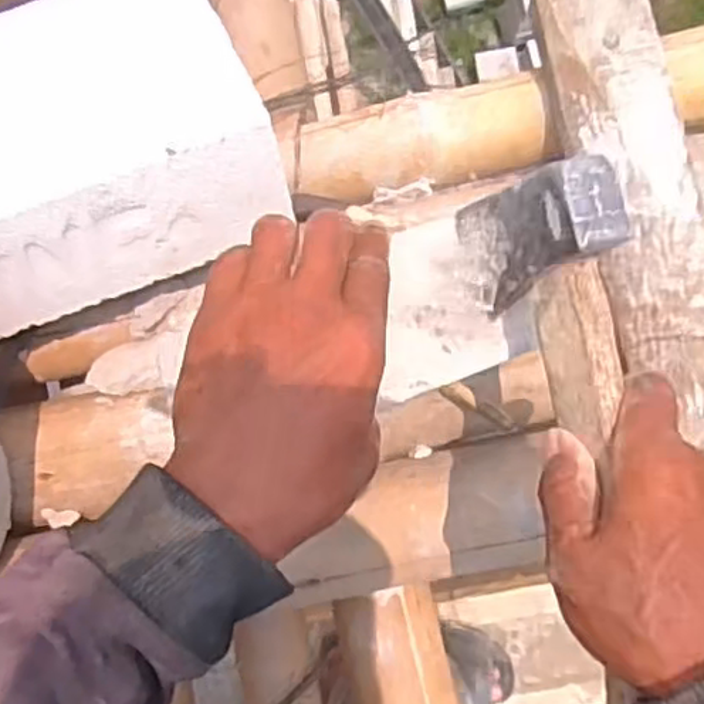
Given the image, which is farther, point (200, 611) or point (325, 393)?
point (325, 393)

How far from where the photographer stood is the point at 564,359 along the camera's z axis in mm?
373

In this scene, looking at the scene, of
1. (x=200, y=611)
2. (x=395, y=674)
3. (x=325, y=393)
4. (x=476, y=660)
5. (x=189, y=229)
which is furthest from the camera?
(x=476, y=660)

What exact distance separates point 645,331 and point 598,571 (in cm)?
20.1

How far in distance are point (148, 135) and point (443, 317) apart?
17.5 cm

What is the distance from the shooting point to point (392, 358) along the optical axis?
15.70 inches

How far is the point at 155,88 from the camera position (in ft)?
1.577

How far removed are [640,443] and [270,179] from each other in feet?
0.742

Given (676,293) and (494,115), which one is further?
(494,115)

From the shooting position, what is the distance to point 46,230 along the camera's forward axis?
1.431 feet

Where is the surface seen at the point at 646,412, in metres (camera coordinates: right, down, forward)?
(0.111, 0.023, 0.349)

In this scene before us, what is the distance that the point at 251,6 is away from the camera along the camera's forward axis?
0.627 m

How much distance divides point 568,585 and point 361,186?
29.8cm

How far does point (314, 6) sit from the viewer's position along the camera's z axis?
2.092m

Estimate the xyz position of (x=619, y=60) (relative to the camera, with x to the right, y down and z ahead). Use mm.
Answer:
(144, -158, 508)

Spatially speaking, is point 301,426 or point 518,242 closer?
point 301,426

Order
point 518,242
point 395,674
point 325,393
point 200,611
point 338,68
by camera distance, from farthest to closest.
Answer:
point 338,68, point 395,674, point 518,242, point 325,393, point 200,611

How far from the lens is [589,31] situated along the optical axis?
1.680 feet

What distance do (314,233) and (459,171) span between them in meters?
0.217

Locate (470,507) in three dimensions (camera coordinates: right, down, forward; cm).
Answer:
(6.9, 9.1, 52.7)

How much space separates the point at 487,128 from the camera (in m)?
0.546

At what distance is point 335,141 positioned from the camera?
550 mm

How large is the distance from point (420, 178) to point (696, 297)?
6.72 inches
